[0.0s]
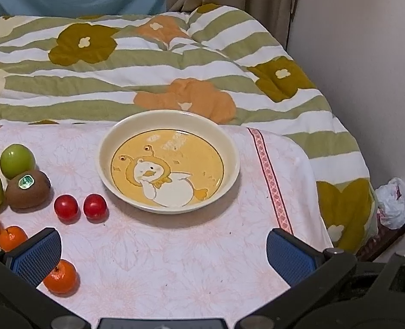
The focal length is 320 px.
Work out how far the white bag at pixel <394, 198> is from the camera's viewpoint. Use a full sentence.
The white bag at pixel <394, 198> sits 32.9 inches from the camera.

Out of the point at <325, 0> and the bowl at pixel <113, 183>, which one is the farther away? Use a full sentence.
Between the point at <325, 0> and the bowl at pixel <113, 183>, the more distant from the lens is the point at <325, 0>.

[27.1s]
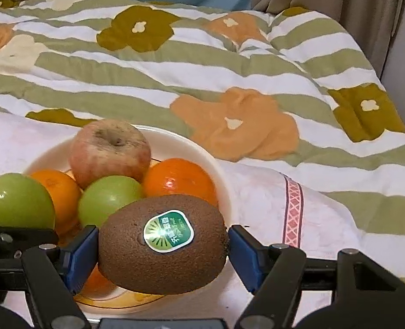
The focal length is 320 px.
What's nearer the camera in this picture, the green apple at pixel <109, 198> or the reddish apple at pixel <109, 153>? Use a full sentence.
In the comparison between the green apple at pixel <109, 198> and the reddish apple at pixel <109, 153>, the closer to the camera is the green apple.

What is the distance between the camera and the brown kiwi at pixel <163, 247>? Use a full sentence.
The z-distance from the camera to the brown kiwi at pixel <163, 247> is 4.8 inches.

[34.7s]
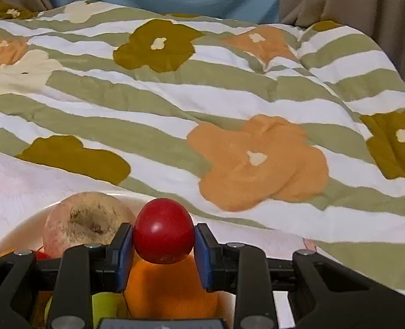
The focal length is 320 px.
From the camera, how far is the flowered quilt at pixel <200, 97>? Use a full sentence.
Looking through the camera, the flowered quilt at pixel <200, 97> is about 28.0 inches away.

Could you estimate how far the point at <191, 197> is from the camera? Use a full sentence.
The camera is separated from the point at <191, 197> by 21.1 inches.

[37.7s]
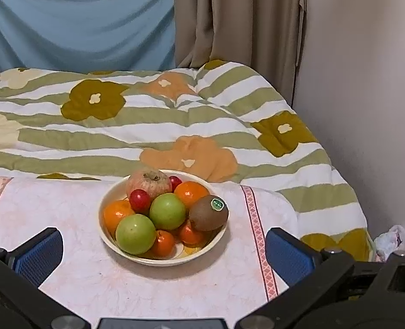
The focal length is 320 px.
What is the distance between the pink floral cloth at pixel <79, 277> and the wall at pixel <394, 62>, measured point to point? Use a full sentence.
The vector from the pink floral cloth at pixel <79, 277> to the wall at pixel <394, 62> has a length of 40.2 inches.

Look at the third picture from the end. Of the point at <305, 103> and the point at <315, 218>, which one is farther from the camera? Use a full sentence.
Ranking the point at <315, 218> and the point at <305, 103> by depth, the farther comes out as the point at <305, 103>.

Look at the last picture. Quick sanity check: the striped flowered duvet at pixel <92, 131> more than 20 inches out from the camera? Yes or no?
Yes.

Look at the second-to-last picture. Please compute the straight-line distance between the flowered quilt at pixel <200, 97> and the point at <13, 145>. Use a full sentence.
The vector from the flowered quilt at pixel <200, 97> to the point at <13, 145> has a length of 17.2 inches.

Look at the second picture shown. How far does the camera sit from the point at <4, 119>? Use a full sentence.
Along the camera's viewing axis, the point at <4, 119> is 14.3 inches out.

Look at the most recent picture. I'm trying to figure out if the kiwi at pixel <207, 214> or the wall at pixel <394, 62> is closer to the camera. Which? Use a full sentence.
Depth-wise, of the kiwi at pixel <207, 214> and the wall at pixel <394, 62>, the nearer is the kiwi.

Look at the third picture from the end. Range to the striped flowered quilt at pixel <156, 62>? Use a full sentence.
The estimated depth of the striped flowered quilt at pixel <156, 62> from the camera is 31.2 inches.

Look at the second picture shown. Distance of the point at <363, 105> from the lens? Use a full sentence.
The camera is separated from the point at <363, 105> by 28.8 inches.

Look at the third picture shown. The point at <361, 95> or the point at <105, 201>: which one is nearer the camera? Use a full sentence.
Looking at the point at <361, 95> and the point at <105, 201>, what sits nearer the lens is the point at <105, 201>.

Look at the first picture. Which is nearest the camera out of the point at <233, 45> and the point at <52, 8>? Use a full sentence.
Of the point at <233, 45> and the point at <52, 8>, nearest the camera position is the point at <233, 45>.

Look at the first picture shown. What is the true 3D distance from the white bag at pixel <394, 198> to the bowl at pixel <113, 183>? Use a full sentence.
The actual distance between the white bag at pixel <394, 198> and the bowl at pixel <113, 183> is close to 32.1 inches.

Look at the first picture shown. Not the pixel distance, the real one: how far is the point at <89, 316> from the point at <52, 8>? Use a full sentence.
The Euclidean distance from the point at <89, 316> to the point at <52, 8> measures 62.1 inches.

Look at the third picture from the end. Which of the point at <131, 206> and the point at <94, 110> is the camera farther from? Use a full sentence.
Comparing how far the point at <131, 206> and the point at <94, 110> are from the camera, the farther is the point at <94, 110>.

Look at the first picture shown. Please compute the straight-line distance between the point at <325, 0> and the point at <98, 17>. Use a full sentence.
The actual distance between the point at <325, 0> and the point at <98, 17> is close to 38.7 inches.

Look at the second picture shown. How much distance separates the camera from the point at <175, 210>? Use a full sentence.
The point at <175, 210> sits 5.1 inches from the camera.

